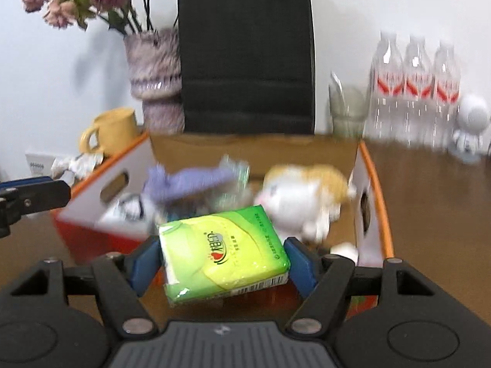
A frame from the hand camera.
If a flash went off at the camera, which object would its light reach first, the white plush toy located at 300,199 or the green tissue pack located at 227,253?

The green tissue pack

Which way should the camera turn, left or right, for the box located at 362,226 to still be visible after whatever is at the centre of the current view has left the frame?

Right

